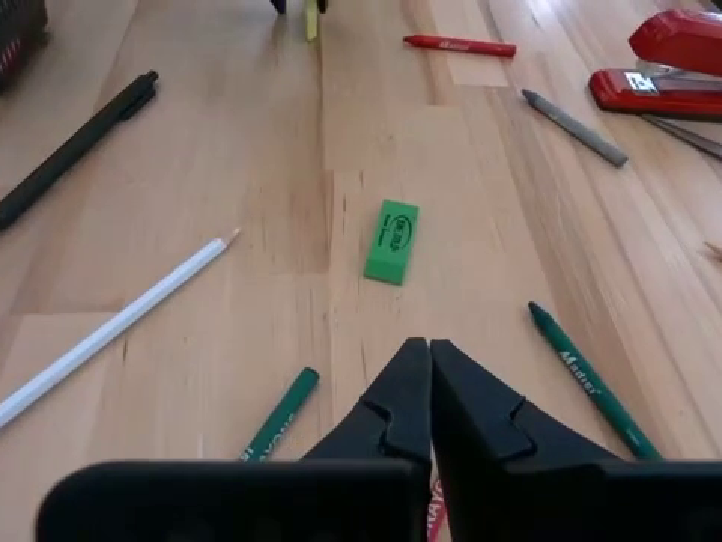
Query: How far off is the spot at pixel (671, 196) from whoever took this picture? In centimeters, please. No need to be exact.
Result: 29 centimeters
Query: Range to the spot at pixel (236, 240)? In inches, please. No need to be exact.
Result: 10 inches
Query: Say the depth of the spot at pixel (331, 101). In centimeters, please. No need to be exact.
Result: 32 centimeters
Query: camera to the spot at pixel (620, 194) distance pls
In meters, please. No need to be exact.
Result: 0.29 meters
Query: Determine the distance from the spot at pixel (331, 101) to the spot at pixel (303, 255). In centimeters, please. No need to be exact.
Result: 13 centimeters
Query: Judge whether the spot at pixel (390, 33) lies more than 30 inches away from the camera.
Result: no
